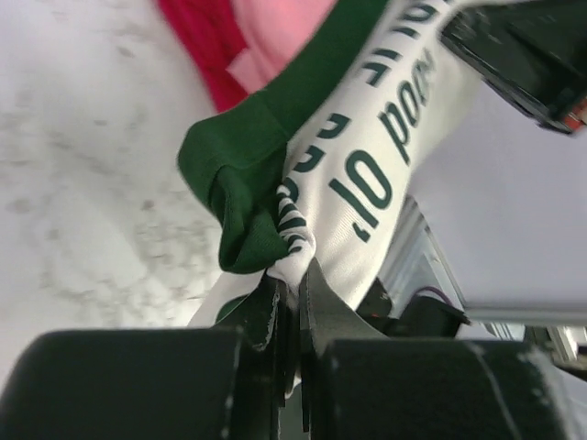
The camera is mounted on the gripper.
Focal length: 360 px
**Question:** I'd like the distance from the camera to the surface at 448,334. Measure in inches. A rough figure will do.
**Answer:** About 16 inches

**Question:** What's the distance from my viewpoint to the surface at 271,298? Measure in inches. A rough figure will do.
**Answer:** About 4 inches

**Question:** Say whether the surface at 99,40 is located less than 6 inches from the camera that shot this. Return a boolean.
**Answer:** False

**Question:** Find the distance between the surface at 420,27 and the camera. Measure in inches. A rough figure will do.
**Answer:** About 7 inches

